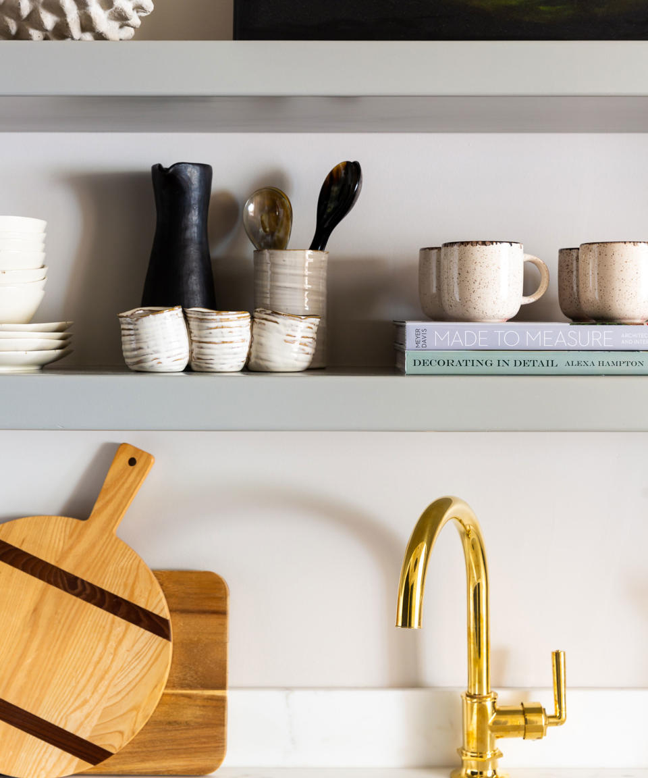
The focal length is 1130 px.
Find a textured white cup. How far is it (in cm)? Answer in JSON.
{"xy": [293, 286], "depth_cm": 127.5}
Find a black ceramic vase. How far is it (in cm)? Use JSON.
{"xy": [180, 238], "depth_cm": 128.3}
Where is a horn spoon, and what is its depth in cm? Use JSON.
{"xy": [336, 200], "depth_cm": 130.1}
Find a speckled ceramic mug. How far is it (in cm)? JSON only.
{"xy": [486, 279], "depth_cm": 119.6}
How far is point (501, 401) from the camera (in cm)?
113.7
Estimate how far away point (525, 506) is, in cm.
140.2
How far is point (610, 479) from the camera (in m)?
1.400
